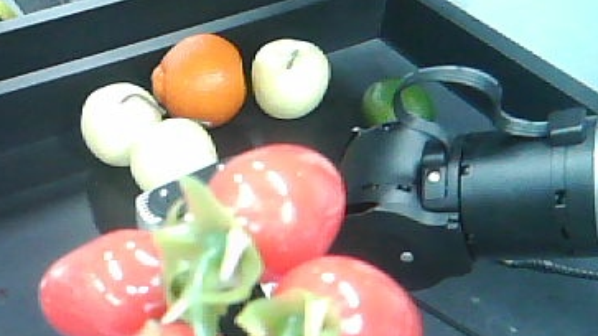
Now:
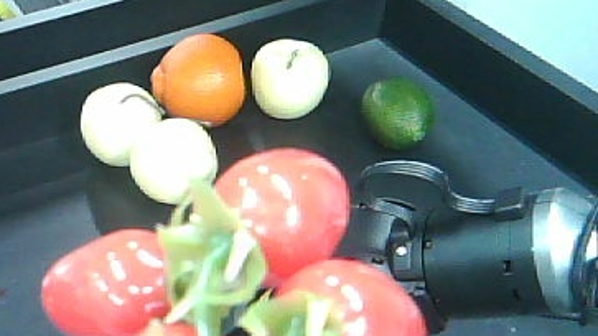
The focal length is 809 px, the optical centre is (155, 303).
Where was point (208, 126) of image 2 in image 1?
[208, 125]
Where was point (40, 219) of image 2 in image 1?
[40, 219]
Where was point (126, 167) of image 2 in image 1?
[126, 166]
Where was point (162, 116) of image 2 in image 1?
[162, 115]
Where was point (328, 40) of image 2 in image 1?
[328, 40]
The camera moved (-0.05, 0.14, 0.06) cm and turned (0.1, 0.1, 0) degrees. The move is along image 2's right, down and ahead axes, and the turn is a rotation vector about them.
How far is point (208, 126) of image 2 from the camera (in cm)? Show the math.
Match in image 1: (208, 125)
Lens distortion: small
Corrected for the turn = (208, 125) rotated by (-0.1, -0.1, 0) degrees = (207, 126)
Shift in x = 207 - 208 = -1 px, too small to triangulate
Depth by eye ~ 85.8 cm
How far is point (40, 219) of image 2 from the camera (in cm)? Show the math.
Match in image 1: (40, 219)
Lens distortion: small
Corrected for the turn = (40, 219) rotated by (-0.1, -0.1, 0) degrees = (39, 220)
Shift in x = 39 - 40 = -1 px, too small to triangulate
Depth by eye ~ 79.8 cm
